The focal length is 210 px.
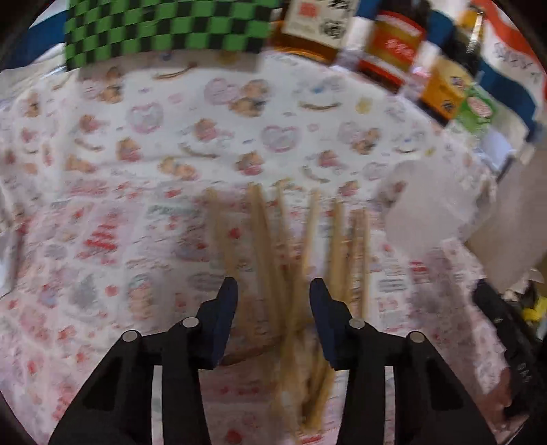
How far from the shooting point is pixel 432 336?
0.154 m

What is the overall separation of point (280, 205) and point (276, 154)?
5.4 cm

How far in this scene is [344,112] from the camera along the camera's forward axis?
171 millimetres

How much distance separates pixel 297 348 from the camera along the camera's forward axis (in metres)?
0.133

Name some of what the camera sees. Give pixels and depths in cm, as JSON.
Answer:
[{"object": "chopsticks", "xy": [273, 259], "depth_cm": 17.9}]

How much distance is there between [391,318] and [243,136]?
0.224m

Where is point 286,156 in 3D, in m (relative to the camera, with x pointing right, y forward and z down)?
(0.015, 0.210, -0.075)

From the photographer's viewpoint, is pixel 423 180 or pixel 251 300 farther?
pixel 423 180

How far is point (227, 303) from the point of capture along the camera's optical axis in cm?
9.3

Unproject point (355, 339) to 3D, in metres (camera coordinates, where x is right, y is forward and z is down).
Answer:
(0.033, 0.070, 0.044)

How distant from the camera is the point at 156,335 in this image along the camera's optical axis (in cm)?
7.0

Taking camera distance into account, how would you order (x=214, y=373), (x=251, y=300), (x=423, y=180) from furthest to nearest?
(x=423, y=180) > (x=251, y=300) > (x=214, y=373)

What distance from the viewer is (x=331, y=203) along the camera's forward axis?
248 mm

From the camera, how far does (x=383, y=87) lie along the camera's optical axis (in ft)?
0.552

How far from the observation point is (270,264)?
17.5 cm

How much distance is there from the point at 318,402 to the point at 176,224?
18.8cm

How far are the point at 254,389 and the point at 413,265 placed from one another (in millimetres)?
223

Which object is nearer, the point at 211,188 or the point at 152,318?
the point at 152,318
